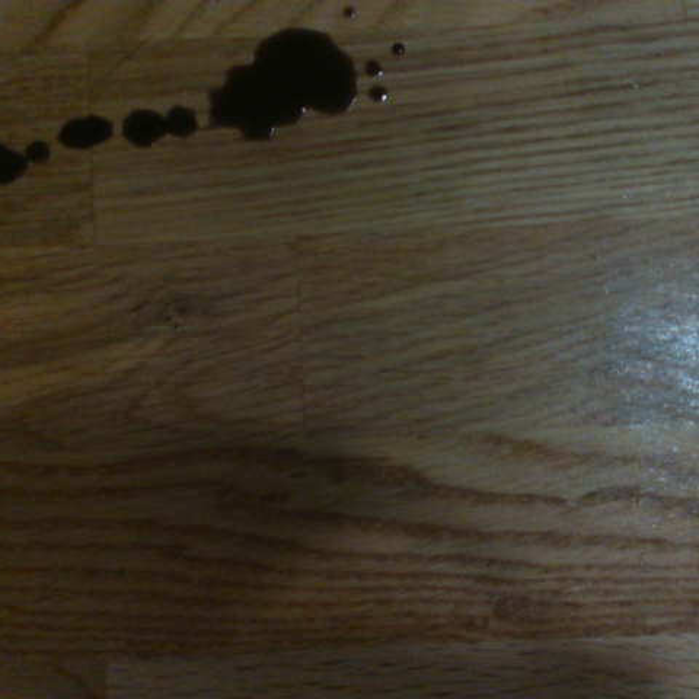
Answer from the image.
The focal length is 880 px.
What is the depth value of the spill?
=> About 222mm.
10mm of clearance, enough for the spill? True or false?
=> False.
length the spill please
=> I'd guess 37mm.
